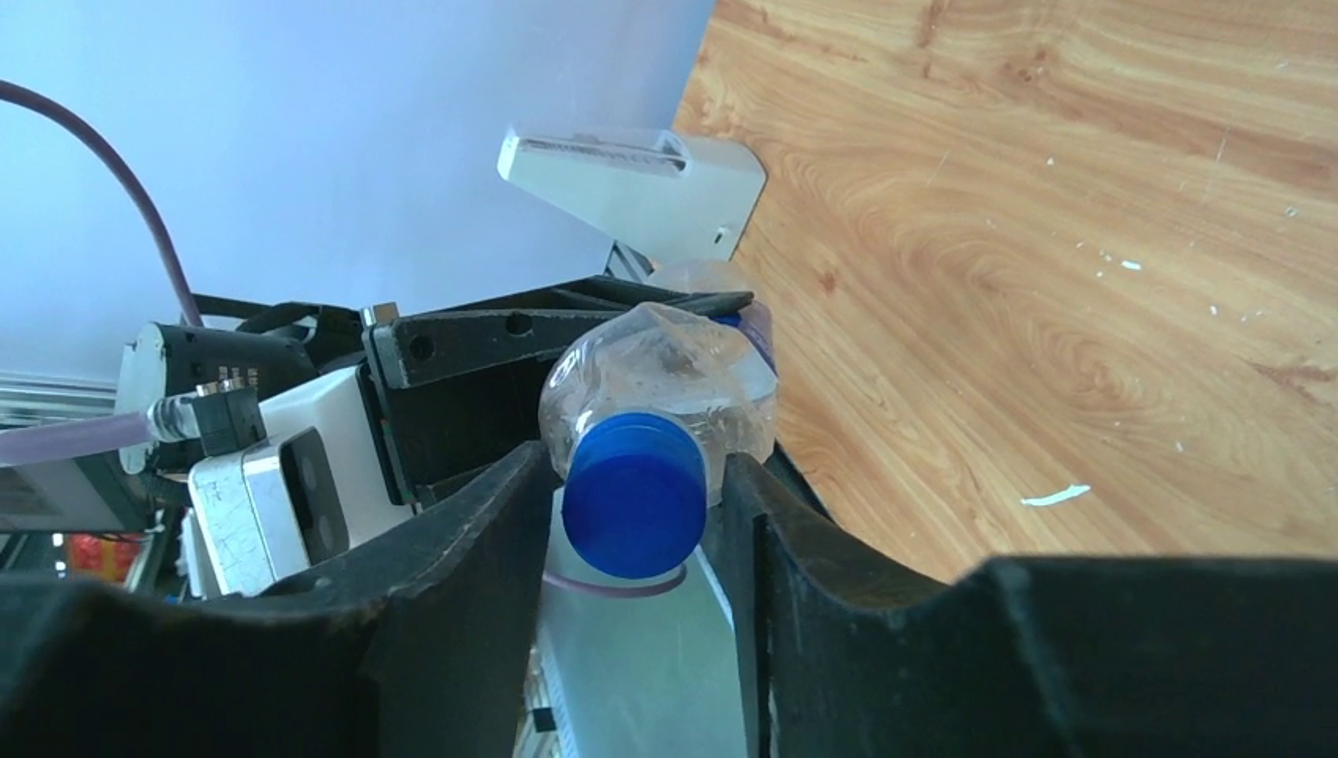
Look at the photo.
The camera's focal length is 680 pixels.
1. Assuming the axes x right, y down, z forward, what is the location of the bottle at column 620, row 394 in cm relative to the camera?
(-1.1, 0.5, 17.4)
